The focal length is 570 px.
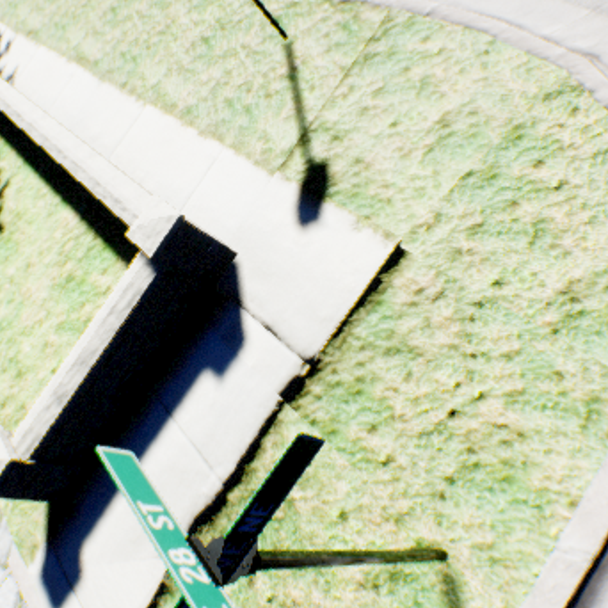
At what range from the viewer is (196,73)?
6515 millimetres

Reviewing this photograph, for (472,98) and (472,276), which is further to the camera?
(472,98)

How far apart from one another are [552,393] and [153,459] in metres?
3.21

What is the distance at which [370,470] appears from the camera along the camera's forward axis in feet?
13.4

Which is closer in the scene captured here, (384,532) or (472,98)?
(384,532)

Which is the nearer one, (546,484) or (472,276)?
(546,484)

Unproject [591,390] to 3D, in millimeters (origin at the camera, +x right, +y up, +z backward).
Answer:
(1635, -469, -3605)

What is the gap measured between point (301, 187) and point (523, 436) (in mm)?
2692

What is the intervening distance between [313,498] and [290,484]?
2387 millimetres

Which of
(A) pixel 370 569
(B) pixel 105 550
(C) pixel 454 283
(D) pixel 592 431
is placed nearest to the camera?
(D) pixel 592 431

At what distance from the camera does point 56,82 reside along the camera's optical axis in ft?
27.4

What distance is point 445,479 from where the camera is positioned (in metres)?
3.85

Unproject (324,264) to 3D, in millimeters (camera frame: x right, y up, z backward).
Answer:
(150, 355, -4775)

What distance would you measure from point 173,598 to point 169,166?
4.19m

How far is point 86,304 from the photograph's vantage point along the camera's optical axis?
20.9 feet

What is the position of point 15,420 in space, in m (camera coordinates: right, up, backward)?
(-3.32, -1.32, -6.35)

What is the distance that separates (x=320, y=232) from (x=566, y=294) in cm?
192

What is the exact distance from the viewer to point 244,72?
6.07 meters

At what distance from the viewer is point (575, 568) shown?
3.41 meters

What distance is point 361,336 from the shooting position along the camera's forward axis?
442cm

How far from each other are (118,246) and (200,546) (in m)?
5.09

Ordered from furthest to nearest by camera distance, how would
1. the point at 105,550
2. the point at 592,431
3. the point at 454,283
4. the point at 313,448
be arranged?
the point at 105,550
the point at 454,283
the point at 592,431
the point at 313,448

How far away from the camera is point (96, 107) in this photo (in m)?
7.47
